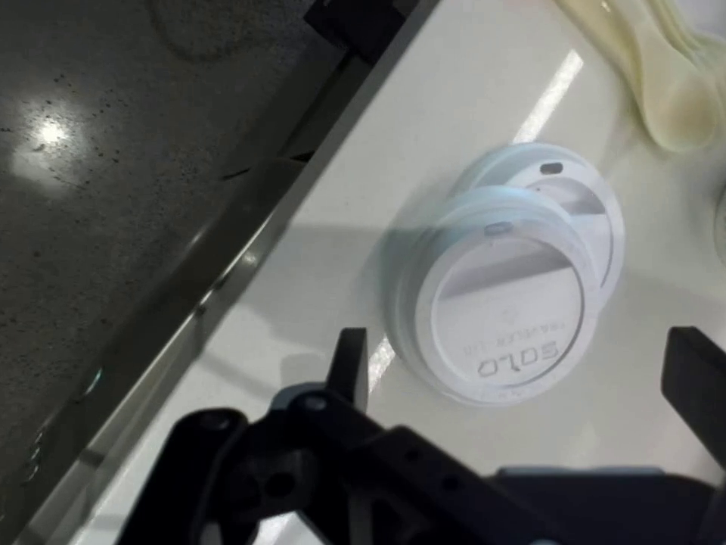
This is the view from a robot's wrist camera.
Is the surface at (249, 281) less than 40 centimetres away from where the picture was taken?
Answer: yes
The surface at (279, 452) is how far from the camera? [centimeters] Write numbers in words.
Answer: eleven centimetres
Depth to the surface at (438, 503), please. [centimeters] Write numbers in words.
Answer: eight centimetres
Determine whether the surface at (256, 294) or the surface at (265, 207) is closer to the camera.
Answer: the surface at (256, 294)
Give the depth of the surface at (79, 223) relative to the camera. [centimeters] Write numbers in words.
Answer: ninety-nine centimetres
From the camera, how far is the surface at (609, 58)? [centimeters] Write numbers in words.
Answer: twenty-four centimetres
